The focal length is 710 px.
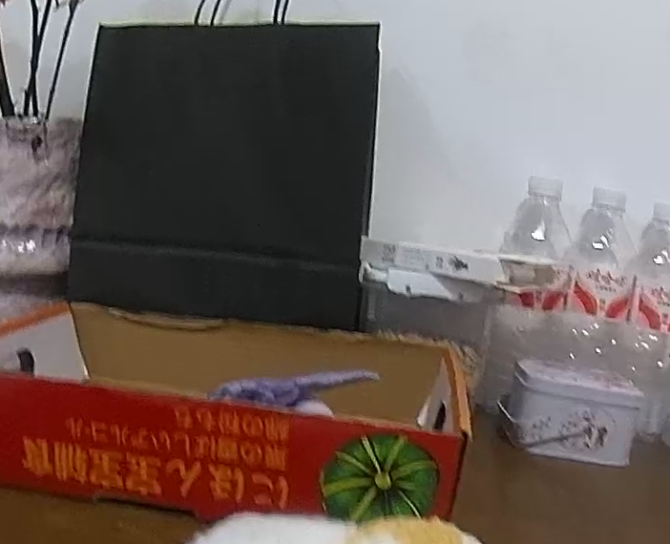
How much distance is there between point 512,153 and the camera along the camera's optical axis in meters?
0.65

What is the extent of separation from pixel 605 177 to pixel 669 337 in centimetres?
16.1

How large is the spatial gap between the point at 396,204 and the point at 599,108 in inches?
8.68

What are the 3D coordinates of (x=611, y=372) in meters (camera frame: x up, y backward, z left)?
(-0.076, -0.582, -0.240)

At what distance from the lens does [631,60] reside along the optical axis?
63.2cm

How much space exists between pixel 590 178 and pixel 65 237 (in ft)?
1.58

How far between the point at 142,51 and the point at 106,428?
1.183 feet

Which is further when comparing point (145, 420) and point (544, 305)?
point (544, 305)

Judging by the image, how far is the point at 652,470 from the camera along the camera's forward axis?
0.53 meters

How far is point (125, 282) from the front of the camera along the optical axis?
58.7 cm

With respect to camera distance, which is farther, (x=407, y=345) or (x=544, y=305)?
(x=544, y=305)

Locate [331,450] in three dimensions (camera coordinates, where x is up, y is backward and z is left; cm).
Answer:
(-8.6, -33.6, 0.1)

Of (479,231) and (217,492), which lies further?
(479,231)

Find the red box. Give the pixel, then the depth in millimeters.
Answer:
[183, 440], 345 millimeters

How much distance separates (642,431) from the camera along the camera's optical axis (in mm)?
615

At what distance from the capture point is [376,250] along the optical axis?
0.59m

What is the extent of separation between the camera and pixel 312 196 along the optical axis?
0.56 meters

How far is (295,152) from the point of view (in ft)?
1.84
